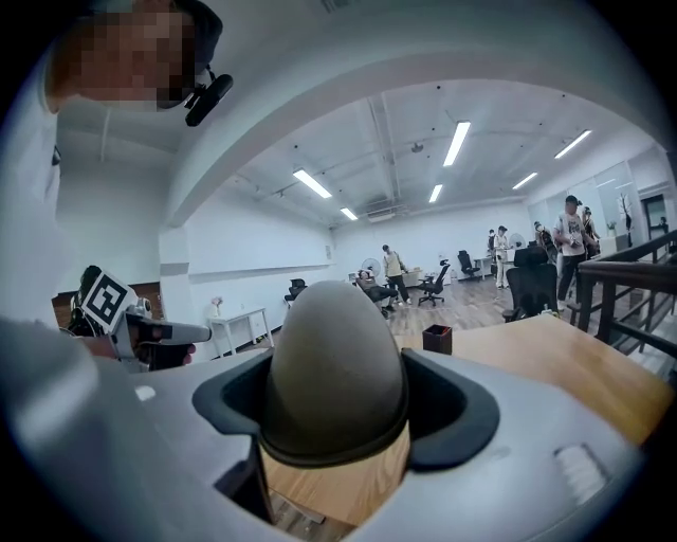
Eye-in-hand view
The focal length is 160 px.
How much deeper does the point at (451, 211) sit in the image than the point at (221, 249)?
A: 5.33 metres B: 1.32 metres C: 0.66 metres D: 2.65 metres
Answer: D
Under 7 metres from the camera, the point at (260, 308)?
A: Yes B: No
Answer: A
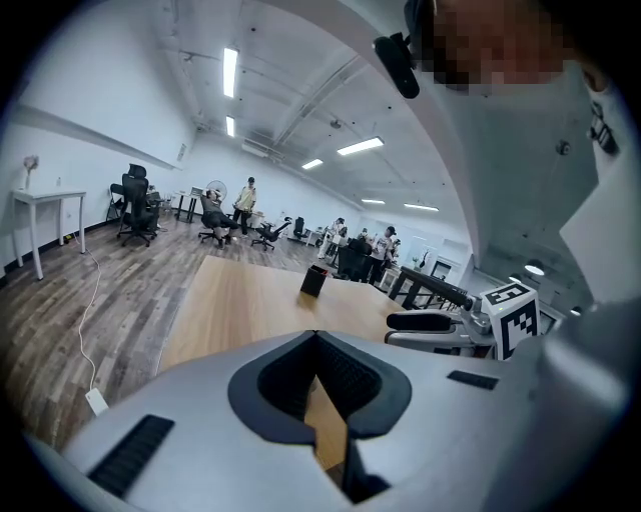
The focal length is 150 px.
How much deeper does the point at (222, 160) sit in the image than the point at (376, 148)?
A: 0.09 metres B: 0.85 metres C: 0.19 metres D: 0.40 metres
Answer: B
Under 0.065 metres from the camera, the point at (405, 340)?
A: No B: Yes
Answer: A
